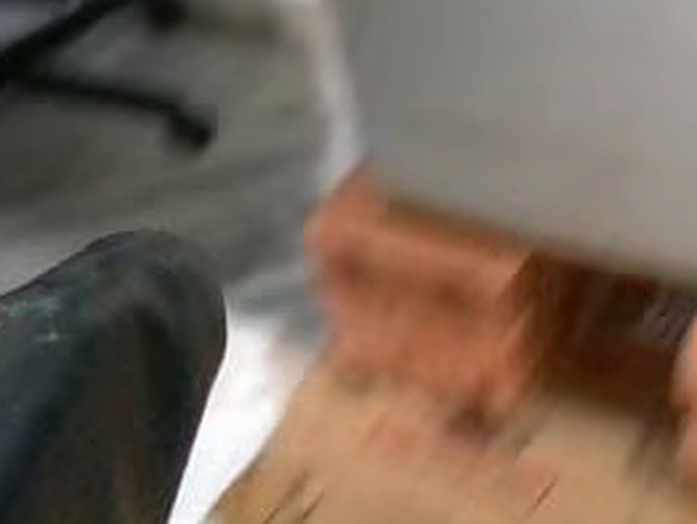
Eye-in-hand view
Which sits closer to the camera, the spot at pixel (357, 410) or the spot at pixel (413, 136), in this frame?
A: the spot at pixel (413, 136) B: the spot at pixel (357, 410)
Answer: A
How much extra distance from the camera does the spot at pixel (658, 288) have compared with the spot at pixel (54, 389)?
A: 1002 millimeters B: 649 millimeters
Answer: A
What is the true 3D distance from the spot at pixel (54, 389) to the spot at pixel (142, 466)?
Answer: 16 millimeters
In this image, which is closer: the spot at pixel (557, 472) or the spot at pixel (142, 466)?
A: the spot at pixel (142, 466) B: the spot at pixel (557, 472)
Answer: A
